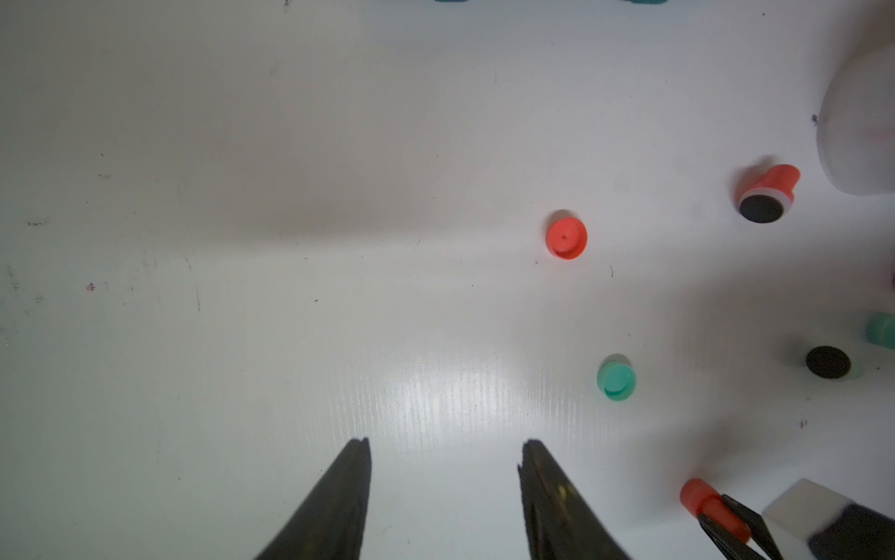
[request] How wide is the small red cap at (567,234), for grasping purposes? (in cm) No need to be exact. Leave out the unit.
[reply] 3
